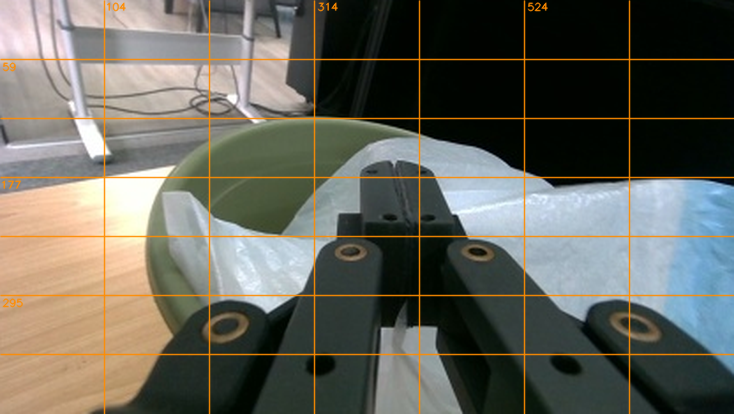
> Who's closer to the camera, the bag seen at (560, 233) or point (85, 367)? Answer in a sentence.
Of the bag seen at (560, 233) and point (85, 367), the camera is closer to the bag seen at (560, 233).
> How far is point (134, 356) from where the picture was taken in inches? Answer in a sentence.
From the viewpoint of this photo, point (134, 356) is 11.6 inches away.
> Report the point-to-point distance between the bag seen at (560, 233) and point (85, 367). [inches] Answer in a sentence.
Measured in 3D, the distance from the bag seen at (560, 233) to point (85, 367) is 12.9 inches.
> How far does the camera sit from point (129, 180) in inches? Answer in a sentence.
Seen from the camera, point (129, 180) lies at a depth of 18.2 inches.
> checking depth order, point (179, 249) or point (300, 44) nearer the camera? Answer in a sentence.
In this photo, of point (179, 249) and point (300, 44), the one closer to the camera is point (179, 249).
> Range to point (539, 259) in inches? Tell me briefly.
The camera sees point (539, 259) at a depth of 5.6 inches.
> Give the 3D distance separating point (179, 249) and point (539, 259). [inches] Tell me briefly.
Point (179, 249) and point (539, 259) sit about 5.0 inches from each other.
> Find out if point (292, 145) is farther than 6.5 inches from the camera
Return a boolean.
true
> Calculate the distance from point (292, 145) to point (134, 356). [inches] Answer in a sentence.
The direct distance between point (292, 145) and point (134, 356) works out to 8.2 inches.
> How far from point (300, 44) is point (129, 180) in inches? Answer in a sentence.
In the real scene, point (129, 180) and point (300, 44) are separated by 66.0 inches, point to point.
